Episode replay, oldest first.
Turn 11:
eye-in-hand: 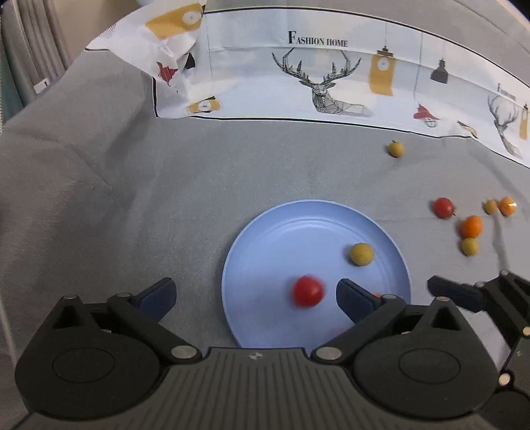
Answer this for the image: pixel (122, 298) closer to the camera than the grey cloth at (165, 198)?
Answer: Yes.
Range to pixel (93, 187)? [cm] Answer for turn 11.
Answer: Its depth is about 20 centimetres.
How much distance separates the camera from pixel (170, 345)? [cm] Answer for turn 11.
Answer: The camera is 6 centimetres from pixel (170, 345).
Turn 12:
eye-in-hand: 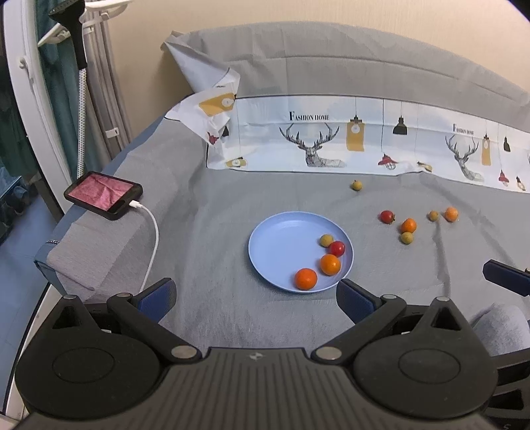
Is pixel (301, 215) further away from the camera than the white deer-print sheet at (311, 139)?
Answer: No.
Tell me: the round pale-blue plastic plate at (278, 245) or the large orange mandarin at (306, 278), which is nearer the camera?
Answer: The large orange mandarin is closest.
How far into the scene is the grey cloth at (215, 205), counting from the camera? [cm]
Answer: I'd estimate 57 centimetres.
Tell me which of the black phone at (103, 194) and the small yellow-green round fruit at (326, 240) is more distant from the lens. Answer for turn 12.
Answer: The small yellow-green round fruit is deeper.
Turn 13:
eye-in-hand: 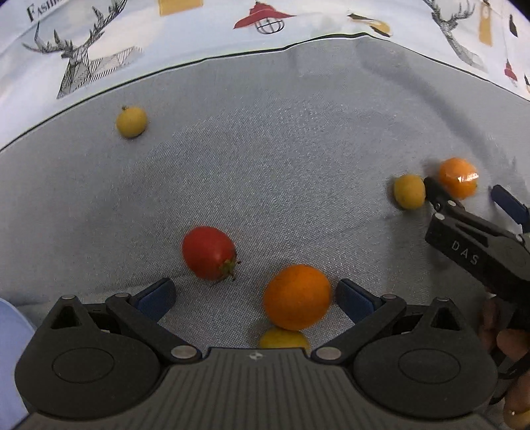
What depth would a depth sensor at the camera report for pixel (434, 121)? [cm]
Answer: 18 centimetres or so.
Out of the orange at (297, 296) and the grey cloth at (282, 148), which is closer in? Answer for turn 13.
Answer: The orange is closer to the camera.
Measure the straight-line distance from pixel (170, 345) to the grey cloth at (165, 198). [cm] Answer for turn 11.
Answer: About 27 centimetres.
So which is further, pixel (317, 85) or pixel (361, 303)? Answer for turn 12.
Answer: My answer is pixel (317, 85).
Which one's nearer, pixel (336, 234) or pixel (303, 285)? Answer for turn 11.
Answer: Pixel (303, 285) is the nearer one.
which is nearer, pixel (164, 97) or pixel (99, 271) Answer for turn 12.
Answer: Should be pixel (99, 271).
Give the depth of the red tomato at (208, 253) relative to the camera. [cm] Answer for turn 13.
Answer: Roughly 13 centimetres.
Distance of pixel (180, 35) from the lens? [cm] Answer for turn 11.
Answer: 35 centimetres, roughly.
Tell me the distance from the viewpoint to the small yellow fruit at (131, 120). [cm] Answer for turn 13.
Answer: Looks like 16 centimetres.
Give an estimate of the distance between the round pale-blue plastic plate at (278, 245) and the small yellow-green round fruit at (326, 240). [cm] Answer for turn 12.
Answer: My estimate is 9 centimetres.
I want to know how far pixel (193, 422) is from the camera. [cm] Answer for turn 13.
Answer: 3 centimetres.
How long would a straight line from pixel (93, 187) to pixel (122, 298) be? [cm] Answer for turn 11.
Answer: Estimated: 17 centimetres.
